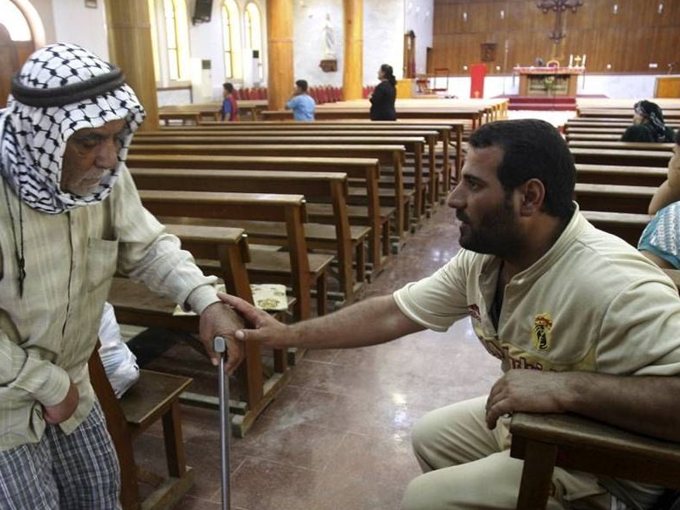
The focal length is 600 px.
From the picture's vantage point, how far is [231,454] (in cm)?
252

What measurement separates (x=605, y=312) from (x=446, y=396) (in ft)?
5.91

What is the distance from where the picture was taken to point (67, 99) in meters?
1.18

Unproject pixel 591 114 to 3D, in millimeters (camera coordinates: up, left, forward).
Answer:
(1993, -3577, 8571)

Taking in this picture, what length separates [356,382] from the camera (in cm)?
308

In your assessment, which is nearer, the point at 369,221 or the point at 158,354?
the point at 158,354

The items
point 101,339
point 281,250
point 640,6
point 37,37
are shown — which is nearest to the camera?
point 101,339

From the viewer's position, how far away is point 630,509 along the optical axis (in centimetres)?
136

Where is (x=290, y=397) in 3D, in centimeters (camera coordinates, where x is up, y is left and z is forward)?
(-71, 25, 295)

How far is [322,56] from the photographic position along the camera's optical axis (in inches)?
731

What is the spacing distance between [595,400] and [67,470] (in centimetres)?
130

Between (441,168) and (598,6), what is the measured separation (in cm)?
1555

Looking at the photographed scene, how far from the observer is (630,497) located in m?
1.35

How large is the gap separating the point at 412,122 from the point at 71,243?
6467mm

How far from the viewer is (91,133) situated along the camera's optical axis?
1242 millimetres

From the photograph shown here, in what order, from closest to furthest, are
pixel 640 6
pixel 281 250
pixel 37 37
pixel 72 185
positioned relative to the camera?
1. pixel 72 185
2. pixel 281 250
3. pixel 37 37
4. pixel 640 6

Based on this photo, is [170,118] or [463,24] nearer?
[170,118]

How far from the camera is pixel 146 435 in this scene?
2653 mm

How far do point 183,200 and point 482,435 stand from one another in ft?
6.84

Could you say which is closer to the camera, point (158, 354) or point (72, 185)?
point (72, 185)

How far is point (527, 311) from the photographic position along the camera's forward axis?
139cm

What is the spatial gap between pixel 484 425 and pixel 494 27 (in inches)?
829

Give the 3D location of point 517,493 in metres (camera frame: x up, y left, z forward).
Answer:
(-0.55, -0.41, 1.38)
